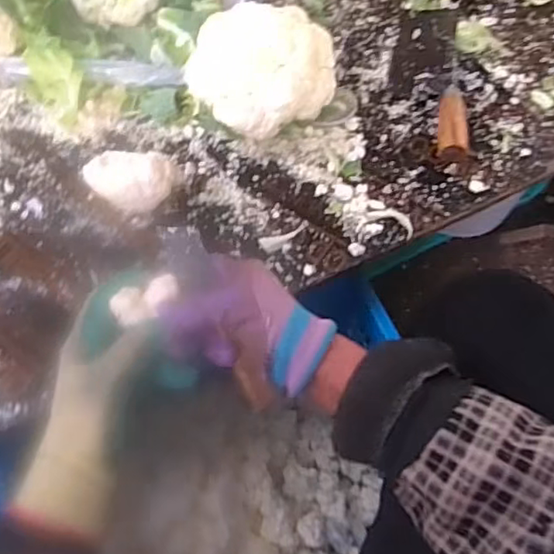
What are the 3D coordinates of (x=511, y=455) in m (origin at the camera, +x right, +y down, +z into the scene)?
(0.142, 0.109, 0.397)

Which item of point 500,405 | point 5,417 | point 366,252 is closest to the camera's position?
point 500,405

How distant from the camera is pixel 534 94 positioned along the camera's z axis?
0.797 m

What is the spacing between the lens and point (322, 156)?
708 millimetres

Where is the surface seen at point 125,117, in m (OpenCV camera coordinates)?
(-0.198, -0.205, 0.723)

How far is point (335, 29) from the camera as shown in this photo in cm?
84.3

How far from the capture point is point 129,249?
636mm

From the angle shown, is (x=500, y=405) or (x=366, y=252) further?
(x=366, y=252)

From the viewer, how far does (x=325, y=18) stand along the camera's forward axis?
0.850 metres

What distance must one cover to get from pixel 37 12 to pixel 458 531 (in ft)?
2.403

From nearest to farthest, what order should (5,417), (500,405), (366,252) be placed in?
(500,405), (5,417), (366,252)

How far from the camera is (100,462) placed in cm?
41.8

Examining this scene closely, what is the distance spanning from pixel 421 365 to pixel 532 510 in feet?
0.352

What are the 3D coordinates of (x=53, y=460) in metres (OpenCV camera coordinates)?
(-0.159, 0.126, 0.405)

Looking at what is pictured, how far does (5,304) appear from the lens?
594 mm

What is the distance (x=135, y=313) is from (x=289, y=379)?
131mm

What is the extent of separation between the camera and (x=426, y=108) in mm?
760

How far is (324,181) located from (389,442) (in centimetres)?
34.8

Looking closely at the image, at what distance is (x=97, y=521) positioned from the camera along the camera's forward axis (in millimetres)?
410

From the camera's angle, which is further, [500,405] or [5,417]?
[5,417]

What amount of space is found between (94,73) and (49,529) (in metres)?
0.517

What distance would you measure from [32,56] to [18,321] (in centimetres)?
32.8
